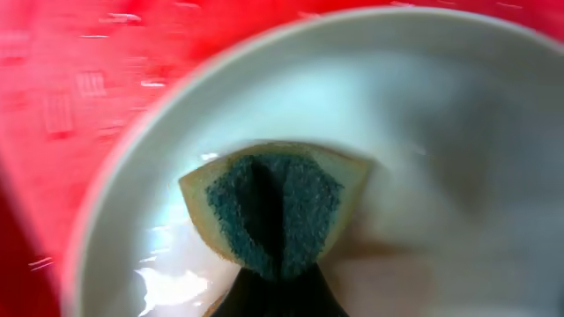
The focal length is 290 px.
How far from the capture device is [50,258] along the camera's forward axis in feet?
0.328

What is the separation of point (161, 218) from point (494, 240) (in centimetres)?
11.7

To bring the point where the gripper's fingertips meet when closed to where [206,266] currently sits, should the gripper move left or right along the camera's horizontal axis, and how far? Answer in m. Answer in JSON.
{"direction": "left", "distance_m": 0.025}

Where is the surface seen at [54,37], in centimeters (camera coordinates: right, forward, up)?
(-6.9, 8.5, 3.7)

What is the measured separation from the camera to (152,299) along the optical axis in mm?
97

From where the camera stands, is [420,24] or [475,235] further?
[475,235]

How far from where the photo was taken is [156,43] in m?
0.087

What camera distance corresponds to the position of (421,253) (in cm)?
10.2

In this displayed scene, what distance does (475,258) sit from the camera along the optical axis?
4.09 inches

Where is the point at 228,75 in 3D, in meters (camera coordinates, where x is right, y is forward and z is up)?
(-0.016, 0.085, 0.025)

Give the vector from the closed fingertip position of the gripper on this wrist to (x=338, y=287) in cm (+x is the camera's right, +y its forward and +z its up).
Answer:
(2.1, 0.7, -1.2)

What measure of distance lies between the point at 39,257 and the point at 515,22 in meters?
0.177

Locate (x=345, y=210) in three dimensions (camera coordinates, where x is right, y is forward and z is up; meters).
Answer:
(0.020, 0.092, -0.016)

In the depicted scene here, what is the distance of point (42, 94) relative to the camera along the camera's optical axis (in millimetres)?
89

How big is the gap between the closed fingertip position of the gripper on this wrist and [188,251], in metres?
0.031

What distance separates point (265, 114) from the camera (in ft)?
0.293

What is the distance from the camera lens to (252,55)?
0.275 ft

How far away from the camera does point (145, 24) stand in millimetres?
86

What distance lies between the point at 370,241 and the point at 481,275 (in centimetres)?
4.6

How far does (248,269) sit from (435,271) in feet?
0.239

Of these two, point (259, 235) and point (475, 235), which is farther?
point (475, 235)

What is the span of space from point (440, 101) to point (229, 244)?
77 mm

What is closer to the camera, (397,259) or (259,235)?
(259,235)

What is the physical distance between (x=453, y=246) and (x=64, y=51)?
0.144m
